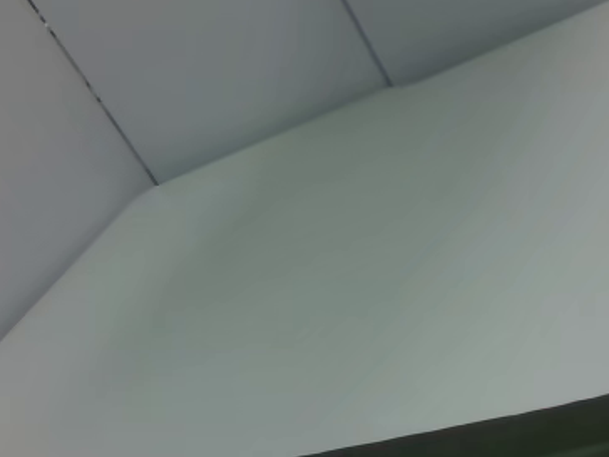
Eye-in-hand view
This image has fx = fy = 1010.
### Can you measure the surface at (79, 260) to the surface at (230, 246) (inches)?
13.2 inches

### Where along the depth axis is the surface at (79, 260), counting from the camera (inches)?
47.2 inches

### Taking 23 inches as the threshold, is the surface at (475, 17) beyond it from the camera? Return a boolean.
true

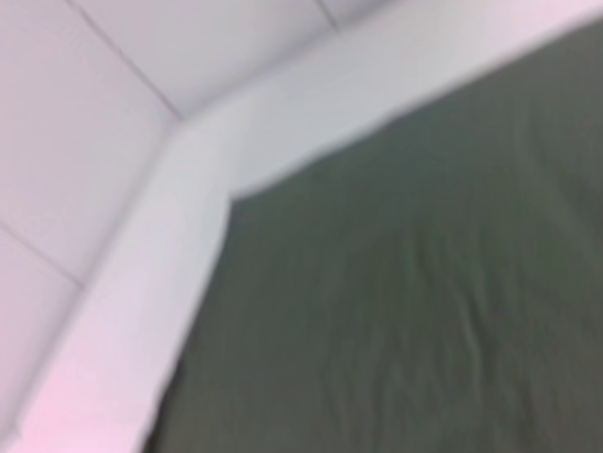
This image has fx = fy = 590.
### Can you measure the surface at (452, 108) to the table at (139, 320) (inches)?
17.1 inches

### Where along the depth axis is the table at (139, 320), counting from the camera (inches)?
28.2 inches

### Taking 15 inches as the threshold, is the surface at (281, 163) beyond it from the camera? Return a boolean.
true

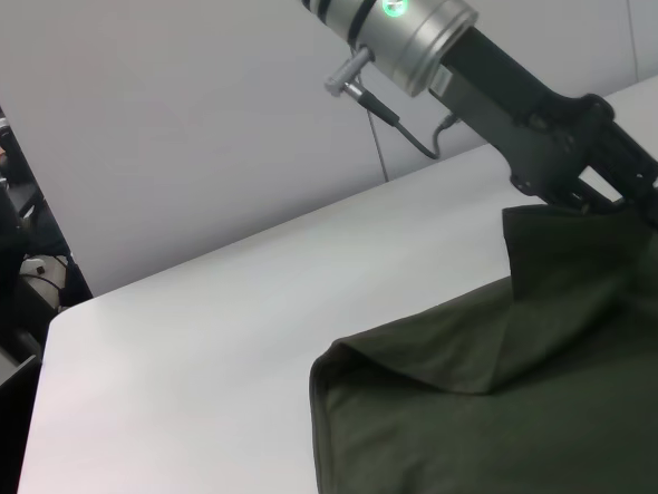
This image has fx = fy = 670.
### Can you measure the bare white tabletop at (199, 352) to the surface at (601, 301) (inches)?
12.7 inches

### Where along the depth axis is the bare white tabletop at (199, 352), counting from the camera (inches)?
22.8 inches

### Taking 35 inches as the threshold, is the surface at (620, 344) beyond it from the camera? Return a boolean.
false

